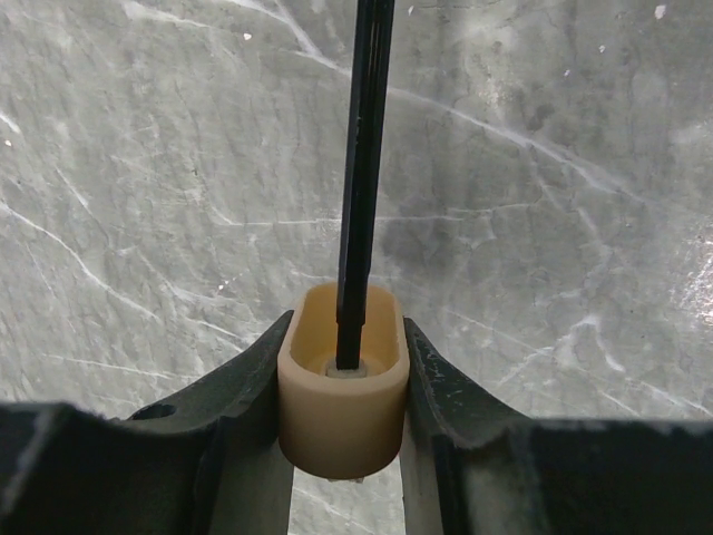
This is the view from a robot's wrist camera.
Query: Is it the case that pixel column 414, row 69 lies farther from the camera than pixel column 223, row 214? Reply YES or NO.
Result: NO
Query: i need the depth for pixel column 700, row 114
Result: 130 millimetres
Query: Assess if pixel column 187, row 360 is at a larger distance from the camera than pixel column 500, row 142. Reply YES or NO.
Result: YES
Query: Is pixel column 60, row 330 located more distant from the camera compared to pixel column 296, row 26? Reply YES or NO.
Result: YES
